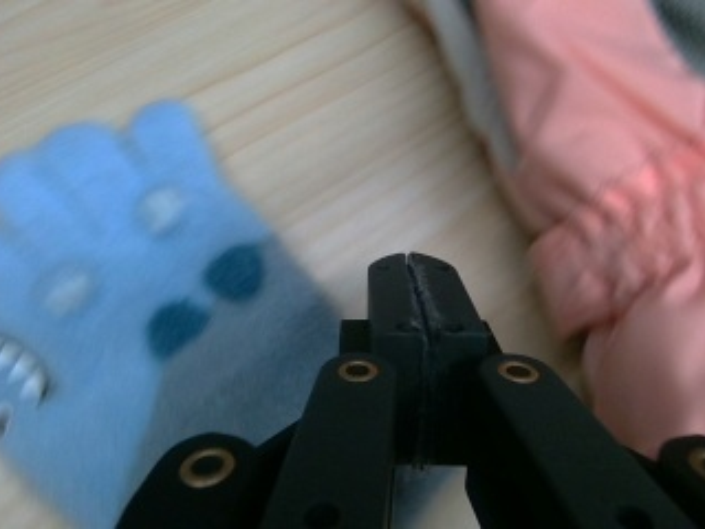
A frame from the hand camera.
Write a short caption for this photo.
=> Gripper above soft handwear on wood
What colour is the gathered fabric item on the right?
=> Pink
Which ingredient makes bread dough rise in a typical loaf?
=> Yeast
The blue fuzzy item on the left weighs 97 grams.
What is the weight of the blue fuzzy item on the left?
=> 97 grams
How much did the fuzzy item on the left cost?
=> Can't tell from the photo.
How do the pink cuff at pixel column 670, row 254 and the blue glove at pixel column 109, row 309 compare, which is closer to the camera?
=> pink cuff
